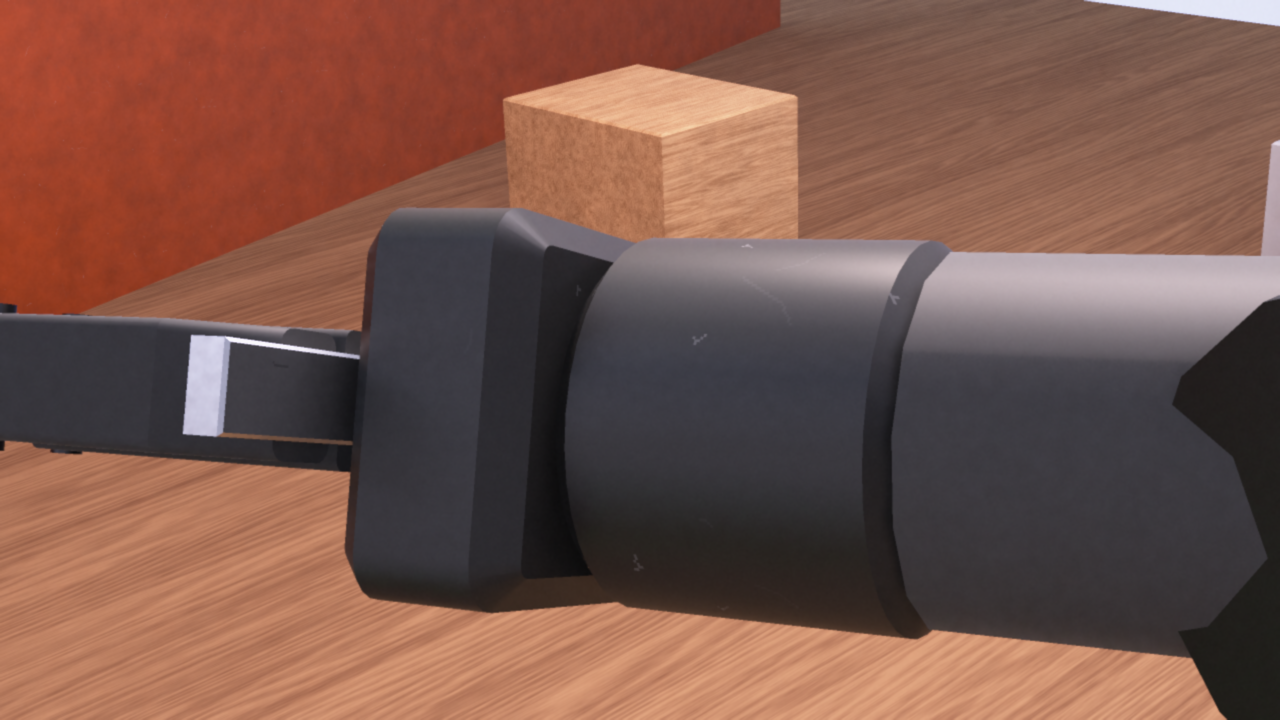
- Which is nearest the camera out of the spot at pixel x=56, y=345 and the spot at pixel x=769, y=701?
- the spot at pixel x=56, y=345
- What depth does the camera see the spot at pixel x=161, y=80 at?
- ~139 inches
- I need to know: is the spot at pixel x=439, y=420 over 20 inches from the camera? Write 1 for yes and 0 for no.
- 0
- How far off is the spot at pixel x=161, y=80 from the spot at pixel x=840, y=318?
- ~137 inches
- The spot at pixel x=840, y=318 — depth?
- ~8 inches
